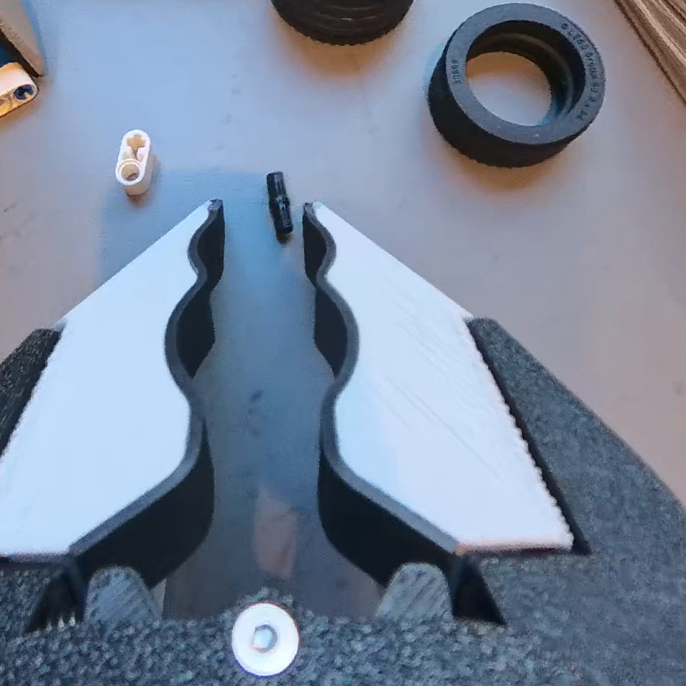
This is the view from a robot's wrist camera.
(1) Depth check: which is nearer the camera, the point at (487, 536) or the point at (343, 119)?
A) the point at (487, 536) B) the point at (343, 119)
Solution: A) the point at (487, 536)
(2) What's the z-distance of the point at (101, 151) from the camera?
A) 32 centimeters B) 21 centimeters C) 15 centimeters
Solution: C) 15 centimeters
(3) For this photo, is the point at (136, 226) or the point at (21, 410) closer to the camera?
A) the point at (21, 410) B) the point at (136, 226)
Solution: A) the point at (21, 410)
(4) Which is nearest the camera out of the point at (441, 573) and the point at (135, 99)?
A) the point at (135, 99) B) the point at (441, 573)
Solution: B) the point at (441, 573)
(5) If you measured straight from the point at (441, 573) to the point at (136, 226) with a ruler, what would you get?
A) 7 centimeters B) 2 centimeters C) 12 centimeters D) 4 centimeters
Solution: C) 12 centimeters
